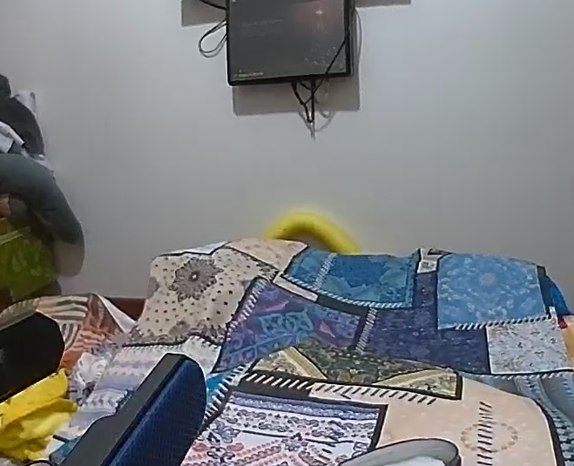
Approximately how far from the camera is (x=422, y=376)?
1.928ft

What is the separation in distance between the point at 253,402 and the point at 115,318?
2.574 feet

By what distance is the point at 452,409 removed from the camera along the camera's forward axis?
51.9 centimetres

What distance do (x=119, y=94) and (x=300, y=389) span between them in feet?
5.096

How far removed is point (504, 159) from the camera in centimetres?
156.7

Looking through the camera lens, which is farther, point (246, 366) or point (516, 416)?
point (246, 366)

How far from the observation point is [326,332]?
86.9 centimetres

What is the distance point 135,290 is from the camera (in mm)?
2017

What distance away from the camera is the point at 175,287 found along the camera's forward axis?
3.151ft

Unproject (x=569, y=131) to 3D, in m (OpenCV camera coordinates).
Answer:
(0.867, -0.318, 1.490)

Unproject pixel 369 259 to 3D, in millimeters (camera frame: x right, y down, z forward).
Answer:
(177, 56, 1149)

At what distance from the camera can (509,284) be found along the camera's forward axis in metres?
0.905

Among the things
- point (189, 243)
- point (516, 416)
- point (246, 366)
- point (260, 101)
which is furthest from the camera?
point (189, 243)

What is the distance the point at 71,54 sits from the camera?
185.5 centimetres

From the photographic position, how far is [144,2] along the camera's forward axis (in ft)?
5.702

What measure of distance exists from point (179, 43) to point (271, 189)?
1.946ft

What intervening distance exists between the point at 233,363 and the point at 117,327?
22.42 inches

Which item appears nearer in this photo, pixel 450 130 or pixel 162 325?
pixel 162 325

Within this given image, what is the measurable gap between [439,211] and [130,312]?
98.7 centimetres

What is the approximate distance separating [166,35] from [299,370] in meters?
1.469

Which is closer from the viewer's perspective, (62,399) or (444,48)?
(62,399)

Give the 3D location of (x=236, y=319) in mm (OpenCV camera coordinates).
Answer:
(-85, 139, 874)

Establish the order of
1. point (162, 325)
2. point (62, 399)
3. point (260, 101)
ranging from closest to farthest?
point (62, 399)
point (162, 325)
point (260, 101)
